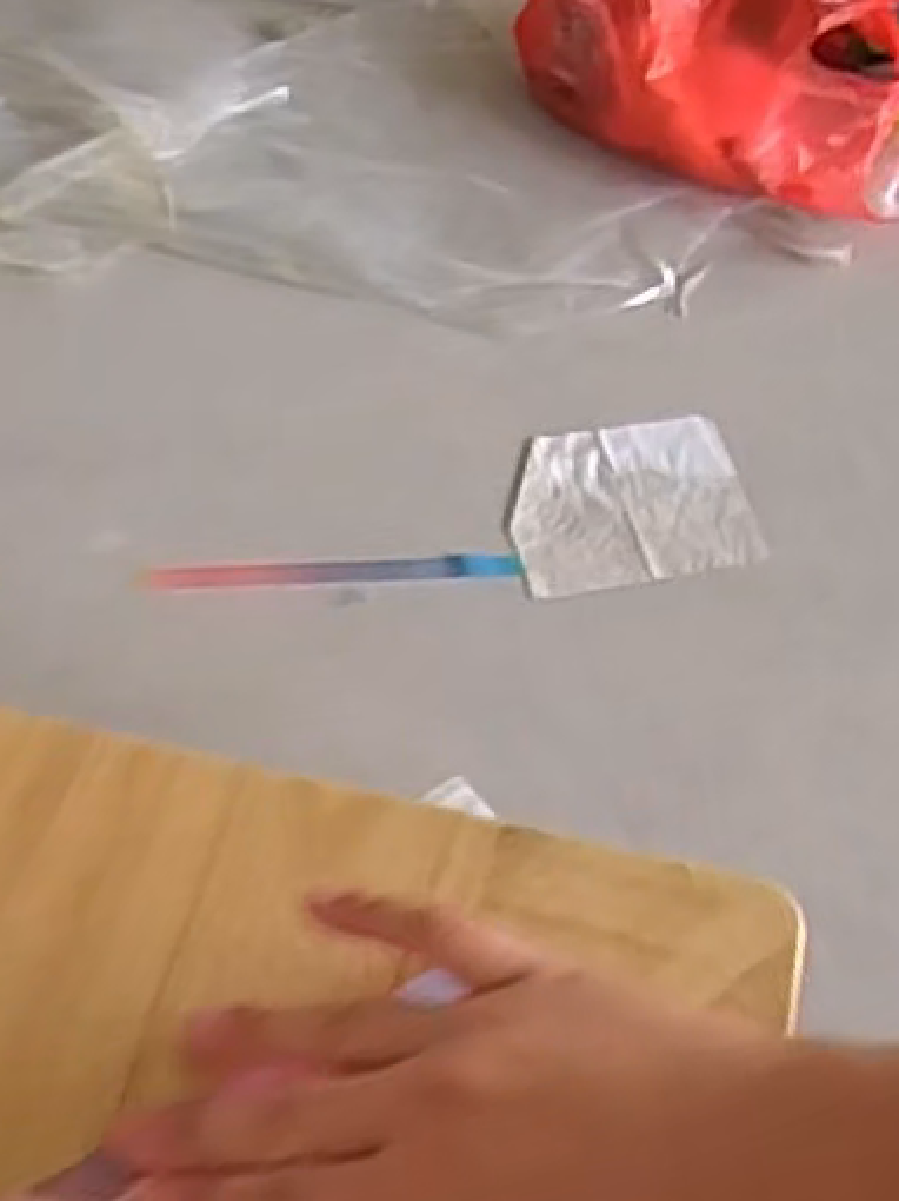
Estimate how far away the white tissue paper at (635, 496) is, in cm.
122.6
